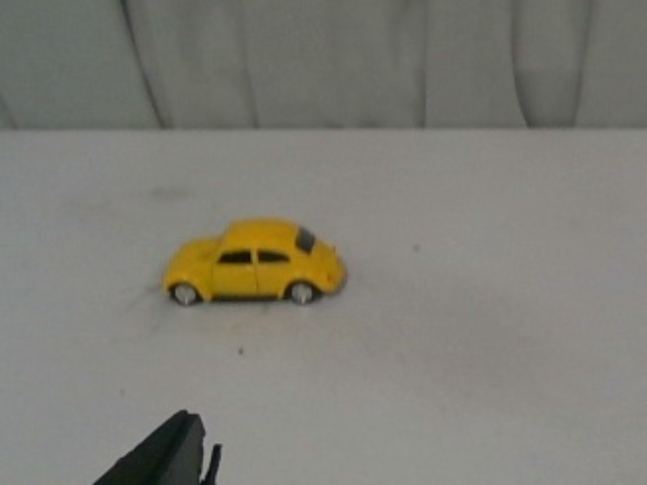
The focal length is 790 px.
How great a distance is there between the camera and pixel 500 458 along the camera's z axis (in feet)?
1.278

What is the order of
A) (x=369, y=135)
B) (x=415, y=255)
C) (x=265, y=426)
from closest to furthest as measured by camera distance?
(x=265, y=426)
(x=415, y=255)
(x=369, y=135)

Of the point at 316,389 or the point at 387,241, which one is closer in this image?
the point at 316,389

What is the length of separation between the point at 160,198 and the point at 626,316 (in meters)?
0.383

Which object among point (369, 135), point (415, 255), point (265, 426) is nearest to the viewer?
point (265, 426)

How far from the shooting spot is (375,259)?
1.836 feet

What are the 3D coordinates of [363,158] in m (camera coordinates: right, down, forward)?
(0.038, -0.075, 0.704)

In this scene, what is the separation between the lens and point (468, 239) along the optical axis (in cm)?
57.7

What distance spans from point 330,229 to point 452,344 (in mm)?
165

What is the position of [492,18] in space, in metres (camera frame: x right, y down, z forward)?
(0.137, -0.182, 0.625)

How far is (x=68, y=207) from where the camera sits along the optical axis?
666mm

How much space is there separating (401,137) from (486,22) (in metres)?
0.147

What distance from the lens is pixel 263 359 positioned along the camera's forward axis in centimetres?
47.4

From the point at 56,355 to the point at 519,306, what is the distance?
11.35 inches

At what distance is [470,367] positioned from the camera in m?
0.448

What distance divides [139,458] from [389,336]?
15.50 inches

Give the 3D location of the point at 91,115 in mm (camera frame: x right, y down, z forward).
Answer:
(-202, -113, 724)

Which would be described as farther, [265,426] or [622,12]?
[622,12]

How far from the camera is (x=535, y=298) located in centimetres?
50.3

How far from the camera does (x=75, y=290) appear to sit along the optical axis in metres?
0.557

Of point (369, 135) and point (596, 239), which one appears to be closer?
point (596, 239)

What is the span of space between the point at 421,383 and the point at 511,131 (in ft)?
1.140

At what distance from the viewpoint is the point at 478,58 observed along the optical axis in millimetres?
644
